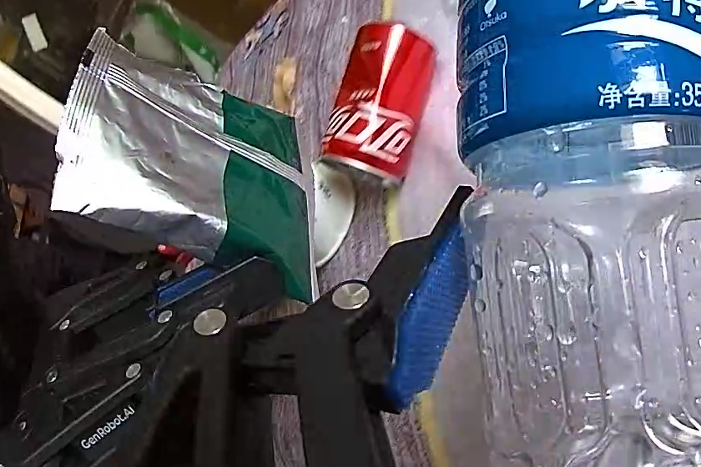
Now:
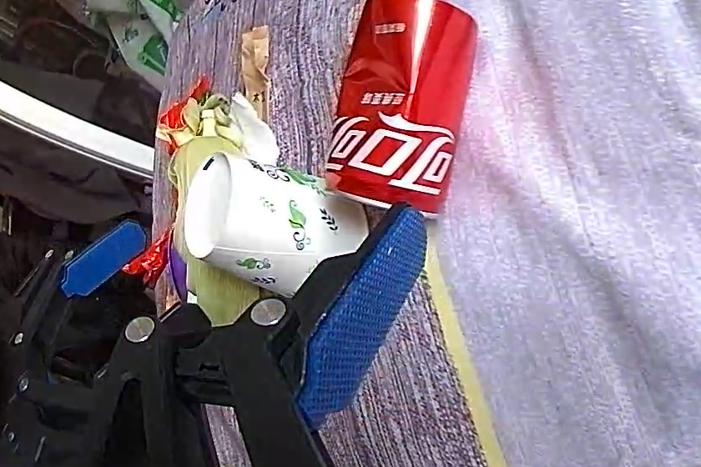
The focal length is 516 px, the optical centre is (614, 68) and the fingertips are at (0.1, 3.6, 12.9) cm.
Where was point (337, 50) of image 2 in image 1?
[343, 73]
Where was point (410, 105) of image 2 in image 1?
[379, 97]
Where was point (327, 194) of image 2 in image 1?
[325, 173]
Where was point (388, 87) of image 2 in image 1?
[367, 86]
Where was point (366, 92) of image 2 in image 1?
[353, 91]
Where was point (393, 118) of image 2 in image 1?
[367, 105]
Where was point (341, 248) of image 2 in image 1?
[331, 212]
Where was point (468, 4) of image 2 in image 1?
[434, 37]
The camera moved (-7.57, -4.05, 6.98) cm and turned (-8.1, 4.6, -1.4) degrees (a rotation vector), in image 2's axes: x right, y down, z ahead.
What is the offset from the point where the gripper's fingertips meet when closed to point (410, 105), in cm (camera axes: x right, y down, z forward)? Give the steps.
In image 1: (379, 97)
Lens distortion: noticeable, but triangulation still works here
With the camera's turn undone = (379, 97) rotated by (8.1, -4.6, 1.4) degrees = (326, 17)
Disparity in y = 17 - 105 = -88 px
Pixels from centre = 17 - 68 = -51 px
Depth = (focal length * move down - pixels from centre * move ahead) / disparity = (516 * (-4.05) - (-51) * 6.98) / (-88) = (-2089.8 - (-355.98)) / (-88) = -1733.82 / (-88) = 19.7 cm
Right of the camera: about -8.3 cm
Down from the camera: about 1.5 cm
From the fingertips = (right, down, depth) - fingertips = (-8.3, 1.5, 19.7) - (0.1, 3.6, 12.9) = (-8.4, -2.1, 6.8) cm
Between the fingers? no
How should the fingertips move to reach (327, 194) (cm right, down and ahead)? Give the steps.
In image 1: (325, 173)
Lens distortion: noticeable, but triangulation still works here
With the camera's turn undone = (325, 173) rotated by (8.1, -4.6, 1.4) degrees = (272, 94)
Disparity in y = 94 - 194 = -100 px
Pixels from centre = 94 - 68 = 26 px
Depth = (focal length * move down - pixels from centre * move ahead) / disparity = (516 * (-4.05) - 26 * 6.98) / (-100) = (-2089.8 - 181.48) / (-100) = -2271.28 / (-100) = 22.7 cm
Right of the camera: about -14.6 cm
Down from the camera: about 6.4 cm
From the fingertips = (right, down, depth) - fingertips = (-14.6, 6.4, 22.7) - (0.1, 3.6, 12.9) = (-14.7, 2.8, 9.8) cm
Between the fingers? no
